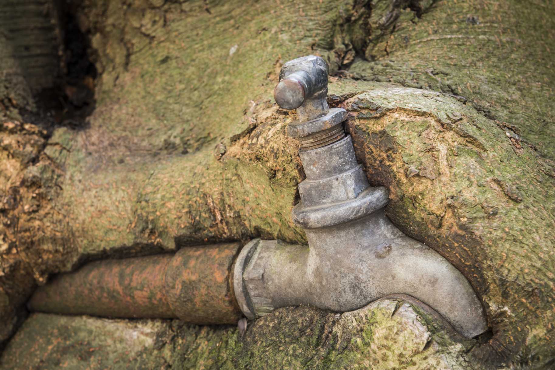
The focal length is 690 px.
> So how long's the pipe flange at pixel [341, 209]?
3.5 centimeters
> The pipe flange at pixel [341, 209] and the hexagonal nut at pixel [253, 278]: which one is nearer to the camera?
the pipe flange
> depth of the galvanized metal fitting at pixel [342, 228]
25.0 centimeters
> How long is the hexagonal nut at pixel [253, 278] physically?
3.5 centimeters
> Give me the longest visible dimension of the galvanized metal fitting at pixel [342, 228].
11.4 centimeters
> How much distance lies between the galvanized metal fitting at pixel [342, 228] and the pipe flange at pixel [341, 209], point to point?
1.0 centimeters
